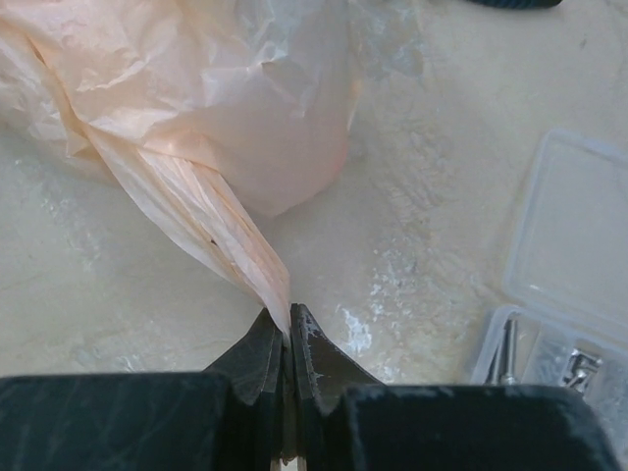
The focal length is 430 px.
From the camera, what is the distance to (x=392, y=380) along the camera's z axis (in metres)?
0.32

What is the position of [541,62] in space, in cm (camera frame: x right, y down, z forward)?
(17.8, -13.6, 34.1)

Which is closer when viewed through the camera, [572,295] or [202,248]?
[202,248]

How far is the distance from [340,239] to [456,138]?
4.70 inches

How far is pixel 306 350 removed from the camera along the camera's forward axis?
0.10 m

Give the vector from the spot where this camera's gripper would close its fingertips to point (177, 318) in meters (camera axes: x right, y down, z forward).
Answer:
(-0.093, 0.033, 0.163)

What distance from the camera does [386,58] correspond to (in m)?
0.34

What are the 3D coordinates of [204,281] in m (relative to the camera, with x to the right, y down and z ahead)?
(-0.082, 0.034, 0.314)

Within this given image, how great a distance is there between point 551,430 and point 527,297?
32.6 centimetres

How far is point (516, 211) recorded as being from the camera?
1.081 ft

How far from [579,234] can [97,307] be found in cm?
36.7

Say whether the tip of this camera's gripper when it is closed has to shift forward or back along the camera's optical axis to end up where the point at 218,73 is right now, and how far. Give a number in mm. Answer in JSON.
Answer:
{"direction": "back", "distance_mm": 19}

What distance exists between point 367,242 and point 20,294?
0.26m

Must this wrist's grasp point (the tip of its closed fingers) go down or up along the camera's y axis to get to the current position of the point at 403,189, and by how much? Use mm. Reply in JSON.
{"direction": "up", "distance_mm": 63}

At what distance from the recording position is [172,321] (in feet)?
1.02

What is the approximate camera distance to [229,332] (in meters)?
0.31

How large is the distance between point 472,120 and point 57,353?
1.180ft

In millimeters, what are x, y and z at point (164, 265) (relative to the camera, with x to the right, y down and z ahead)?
(-112, 22, 314)

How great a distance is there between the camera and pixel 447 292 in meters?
0.32

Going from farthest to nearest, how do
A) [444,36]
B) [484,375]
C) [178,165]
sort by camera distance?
[444,36] → [484,375] → [178,165]

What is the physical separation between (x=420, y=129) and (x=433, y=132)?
1.0 centimetres

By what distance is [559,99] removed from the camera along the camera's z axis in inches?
13.35

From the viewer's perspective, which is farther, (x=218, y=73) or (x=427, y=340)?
(x=427, y=340)

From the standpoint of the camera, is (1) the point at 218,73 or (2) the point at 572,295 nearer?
(1) the point at 218,73

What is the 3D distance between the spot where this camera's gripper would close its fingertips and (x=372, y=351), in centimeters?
18.5

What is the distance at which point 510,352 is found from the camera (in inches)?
12.36

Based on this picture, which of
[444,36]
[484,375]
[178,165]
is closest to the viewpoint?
[178,165]
